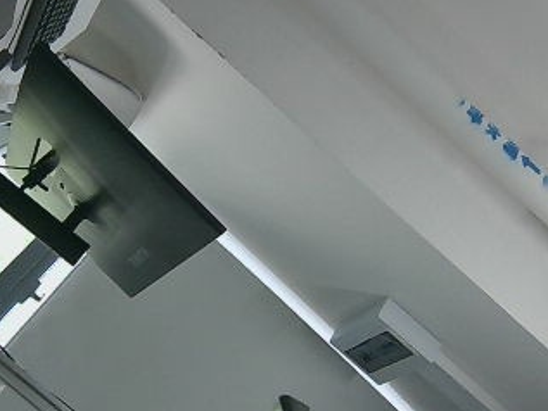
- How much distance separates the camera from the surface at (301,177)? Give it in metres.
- ~2.502 m
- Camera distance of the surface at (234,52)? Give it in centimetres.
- ~236.4 cm
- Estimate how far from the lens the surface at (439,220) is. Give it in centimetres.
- ~247.1 cm
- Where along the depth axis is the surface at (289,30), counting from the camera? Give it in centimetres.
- ~248.8 cm
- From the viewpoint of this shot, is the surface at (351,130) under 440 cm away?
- yes
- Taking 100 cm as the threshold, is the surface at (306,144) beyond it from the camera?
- yes
